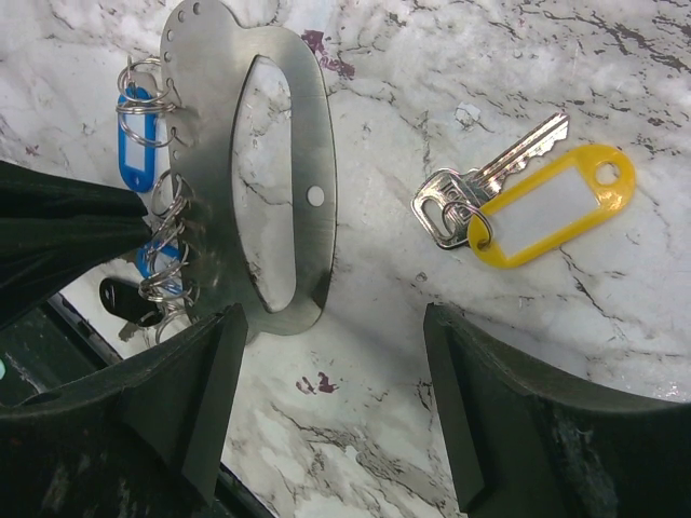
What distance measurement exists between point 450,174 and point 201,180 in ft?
0.368

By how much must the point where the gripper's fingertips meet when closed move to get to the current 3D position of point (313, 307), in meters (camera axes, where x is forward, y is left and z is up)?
(0.028, 0.009, 0.001)

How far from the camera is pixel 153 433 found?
8.3cm

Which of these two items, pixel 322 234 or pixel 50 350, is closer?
pixel 322 234

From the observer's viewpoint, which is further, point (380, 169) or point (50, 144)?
point (50, 144)

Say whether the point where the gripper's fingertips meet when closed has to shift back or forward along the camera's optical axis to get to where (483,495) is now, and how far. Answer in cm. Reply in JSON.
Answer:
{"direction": "back", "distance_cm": 6.0}

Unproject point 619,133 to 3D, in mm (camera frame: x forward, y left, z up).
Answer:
(115, -74, 35)

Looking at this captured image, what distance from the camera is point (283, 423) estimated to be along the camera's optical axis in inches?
7.98

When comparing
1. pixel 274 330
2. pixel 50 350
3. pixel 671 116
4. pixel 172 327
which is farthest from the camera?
pixel 50 350

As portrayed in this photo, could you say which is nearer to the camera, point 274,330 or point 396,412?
point 396,412

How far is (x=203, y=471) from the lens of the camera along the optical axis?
4.30 inches

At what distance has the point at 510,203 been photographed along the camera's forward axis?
13.0cm

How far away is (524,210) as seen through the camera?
12.8 centimetres

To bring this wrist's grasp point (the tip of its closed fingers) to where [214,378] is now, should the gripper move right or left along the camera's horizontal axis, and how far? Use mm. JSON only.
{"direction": "left", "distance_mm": 32}

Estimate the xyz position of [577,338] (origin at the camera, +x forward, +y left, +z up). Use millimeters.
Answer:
(132, -72, -24)

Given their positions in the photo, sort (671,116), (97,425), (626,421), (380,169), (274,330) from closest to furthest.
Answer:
(626,421) → (97,425) → (671,116) → (380,169) → (274,330)

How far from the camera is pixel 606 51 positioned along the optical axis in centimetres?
11.2

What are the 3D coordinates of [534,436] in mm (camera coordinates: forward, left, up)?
(63, -28, -26)

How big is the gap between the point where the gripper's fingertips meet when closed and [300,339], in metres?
0.042

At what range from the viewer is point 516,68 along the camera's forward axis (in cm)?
12.3

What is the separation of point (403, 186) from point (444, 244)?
25 mm

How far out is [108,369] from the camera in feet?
0.301

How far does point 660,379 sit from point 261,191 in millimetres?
153

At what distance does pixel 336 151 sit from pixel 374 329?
7.0 centimetres

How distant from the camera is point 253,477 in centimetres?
22.3

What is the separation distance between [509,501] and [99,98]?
238 millimetres

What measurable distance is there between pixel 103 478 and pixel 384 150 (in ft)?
0.395
